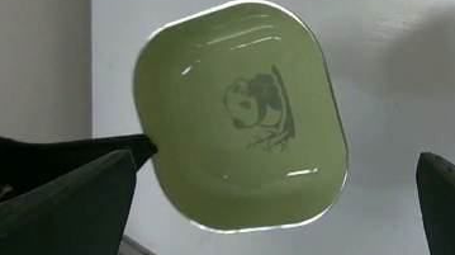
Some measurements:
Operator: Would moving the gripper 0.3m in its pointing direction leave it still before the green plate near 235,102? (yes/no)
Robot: no
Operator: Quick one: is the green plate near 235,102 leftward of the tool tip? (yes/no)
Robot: yes
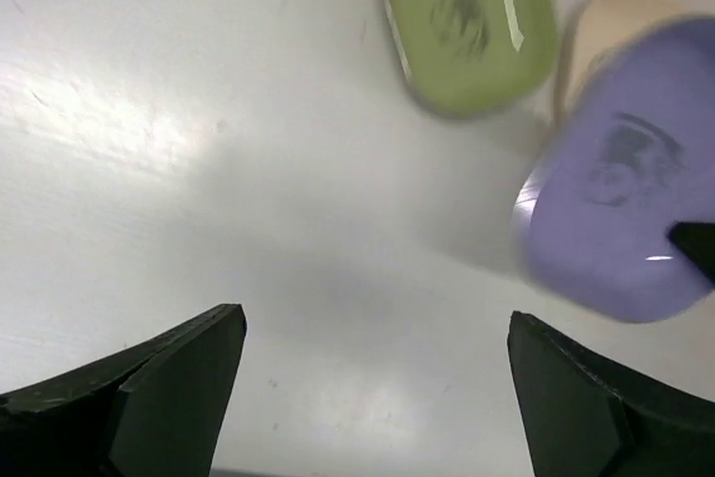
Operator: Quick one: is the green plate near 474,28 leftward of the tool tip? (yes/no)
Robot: no
